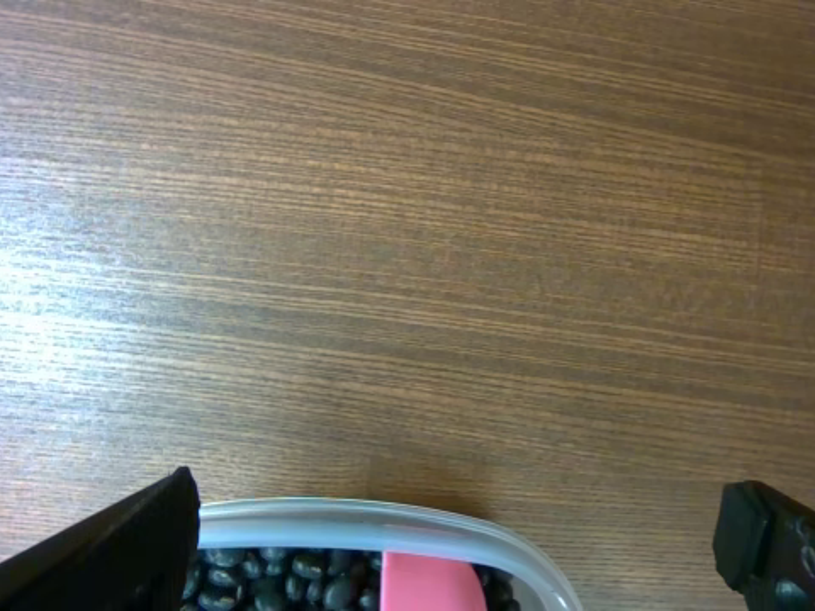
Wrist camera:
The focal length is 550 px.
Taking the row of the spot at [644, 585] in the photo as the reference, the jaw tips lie above it.
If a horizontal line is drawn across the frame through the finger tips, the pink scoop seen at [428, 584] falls below it.
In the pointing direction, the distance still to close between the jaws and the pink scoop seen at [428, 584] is 1.9 inches.
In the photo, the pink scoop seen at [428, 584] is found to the left of the gripper.
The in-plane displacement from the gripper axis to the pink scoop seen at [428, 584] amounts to 0.5 inches to the left and 3.2 inches down.
